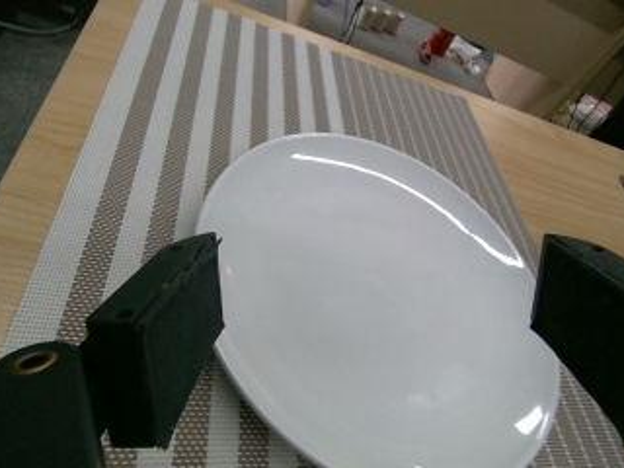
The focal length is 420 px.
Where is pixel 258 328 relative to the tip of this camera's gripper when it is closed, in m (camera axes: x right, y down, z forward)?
(-0.041, 0.034, 0.075)

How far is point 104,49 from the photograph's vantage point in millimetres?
260

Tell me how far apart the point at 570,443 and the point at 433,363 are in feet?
0.283

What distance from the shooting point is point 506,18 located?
161.6 centimetres

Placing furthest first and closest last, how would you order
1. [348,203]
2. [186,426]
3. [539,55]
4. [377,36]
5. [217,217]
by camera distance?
[377,36] → [539,55] → [348,203] → [217,217] → [186,426]

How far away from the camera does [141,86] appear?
252 millimetres

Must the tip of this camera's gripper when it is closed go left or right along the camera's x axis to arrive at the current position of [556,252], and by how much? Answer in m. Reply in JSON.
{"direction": "right", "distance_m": 0.035}

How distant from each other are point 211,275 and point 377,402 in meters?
0.129

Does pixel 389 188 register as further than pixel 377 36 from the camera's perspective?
No

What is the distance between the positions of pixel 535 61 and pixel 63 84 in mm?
1950

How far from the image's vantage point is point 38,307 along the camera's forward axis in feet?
0.531

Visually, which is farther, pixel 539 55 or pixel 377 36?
pixel 377 36

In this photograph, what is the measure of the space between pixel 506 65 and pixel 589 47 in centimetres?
49.3

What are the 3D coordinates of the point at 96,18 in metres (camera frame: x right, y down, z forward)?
(-0.135, -0.136, 0.275)

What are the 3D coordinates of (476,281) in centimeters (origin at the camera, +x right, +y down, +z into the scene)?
(10.3, 3.0, 25.8)

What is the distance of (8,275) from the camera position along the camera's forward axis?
165 mm

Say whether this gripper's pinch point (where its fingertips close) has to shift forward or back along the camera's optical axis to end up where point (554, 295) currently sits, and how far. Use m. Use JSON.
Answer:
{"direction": "back", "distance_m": 0.024}

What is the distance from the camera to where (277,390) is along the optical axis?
17.4 centimetres

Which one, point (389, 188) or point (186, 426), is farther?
point (389, 188)

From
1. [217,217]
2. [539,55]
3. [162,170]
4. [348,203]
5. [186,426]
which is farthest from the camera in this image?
[539,55]

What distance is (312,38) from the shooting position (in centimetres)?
37.1

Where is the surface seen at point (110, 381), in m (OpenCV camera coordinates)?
(-0.031, 0.023, 0.067)

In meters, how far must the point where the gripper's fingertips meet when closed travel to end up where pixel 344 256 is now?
0.119

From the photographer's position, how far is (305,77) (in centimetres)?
32.7

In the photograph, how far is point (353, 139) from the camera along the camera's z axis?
0.269 m

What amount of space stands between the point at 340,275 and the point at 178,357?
152mm

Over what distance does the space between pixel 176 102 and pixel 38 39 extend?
3.940ft
